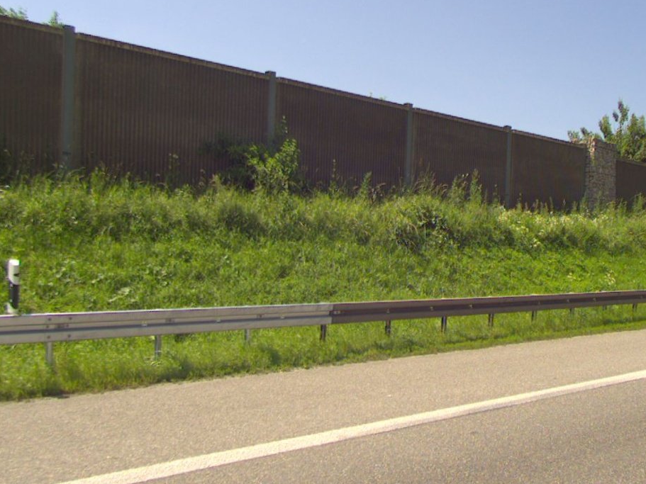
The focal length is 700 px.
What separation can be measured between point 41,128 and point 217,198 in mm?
3676

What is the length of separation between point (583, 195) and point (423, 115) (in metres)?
9.35

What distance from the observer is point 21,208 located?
12541 mm

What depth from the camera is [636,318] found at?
1509 centimetres

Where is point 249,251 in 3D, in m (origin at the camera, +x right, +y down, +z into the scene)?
(-1.47, 0.20, 14.36)

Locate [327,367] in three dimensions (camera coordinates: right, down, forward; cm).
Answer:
(8, 159, 926)

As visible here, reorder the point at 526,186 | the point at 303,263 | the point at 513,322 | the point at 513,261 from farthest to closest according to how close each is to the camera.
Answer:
the point at 526,186 → the point at 513,261 → the point at 303,263 → the point at 513,322

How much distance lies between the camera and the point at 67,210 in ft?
42.3

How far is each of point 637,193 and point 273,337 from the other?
24.9m

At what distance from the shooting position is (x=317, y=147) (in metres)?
18.7

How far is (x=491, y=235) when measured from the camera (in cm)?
1968

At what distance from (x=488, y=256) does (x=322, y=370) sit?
10647 millimetres

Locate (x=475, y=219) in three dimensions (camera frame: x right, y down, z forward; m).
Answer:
(4.27, -0.60, 19.42)

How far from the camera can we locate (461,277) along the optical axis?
1709 cm

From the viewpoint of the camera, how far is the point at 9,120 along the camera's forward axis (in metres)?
14.1

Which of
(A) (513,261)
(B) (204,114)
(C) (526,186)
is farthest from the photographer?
(C) (526,186)

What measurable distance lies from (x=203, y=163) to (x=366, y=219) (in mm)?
4061

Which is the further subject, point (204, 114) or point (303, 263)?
point (204, 114)

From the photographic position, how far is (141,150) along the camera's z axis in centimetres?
1579

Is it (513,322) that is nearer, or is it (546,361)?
(546,361)

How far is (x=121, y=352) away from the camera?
10.3 metres

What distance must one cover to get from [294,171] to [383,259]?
3.17 m
